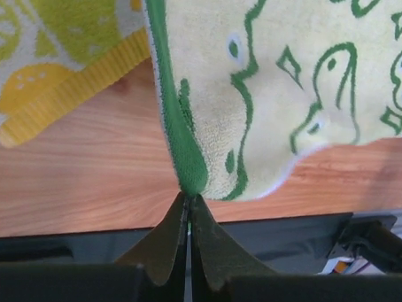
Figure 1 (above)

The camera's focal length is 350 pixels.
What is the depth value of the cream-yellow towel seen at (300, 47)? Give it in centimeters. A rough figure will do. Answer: ~27 centimetres
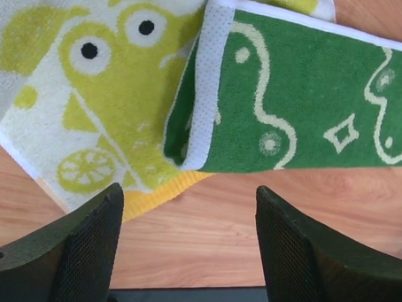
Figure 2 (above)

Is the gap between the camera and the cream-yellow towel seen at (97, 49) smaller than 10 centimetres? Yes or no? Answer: no
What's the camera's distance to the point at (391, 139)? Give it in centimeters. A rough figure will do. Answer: ~35 centimetres
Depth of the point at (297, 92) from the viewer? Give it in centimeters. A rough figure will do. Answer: ~26 centimetres
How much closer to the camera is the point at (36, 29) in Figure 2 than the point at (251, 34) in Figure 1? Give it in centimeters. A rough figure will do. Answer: 9 centimetres
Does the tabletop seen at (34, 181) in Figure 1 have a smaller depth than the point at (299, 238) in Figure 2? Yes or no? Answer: no
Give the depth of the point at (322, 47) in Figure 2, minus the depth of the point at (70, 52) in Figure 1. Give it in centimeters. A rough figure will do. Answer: 6 centimetres
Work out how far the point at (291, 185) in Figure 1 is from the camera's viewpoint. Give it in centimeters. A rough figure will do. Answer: ~39 centimetres
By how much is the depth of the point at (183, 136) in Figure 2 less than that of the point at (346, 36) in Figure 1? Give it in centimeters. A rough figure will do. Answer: 7 centimetres
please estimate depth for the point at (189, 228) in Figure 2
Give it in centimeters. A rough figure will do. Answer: ~32 centimetres
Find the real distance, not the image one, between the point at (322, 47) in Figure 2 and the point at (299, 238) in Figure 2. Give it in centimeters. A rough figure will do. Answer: ~19 centimetres
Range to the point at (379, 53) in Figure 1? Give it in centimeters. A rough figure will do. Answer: ~33 centimetres
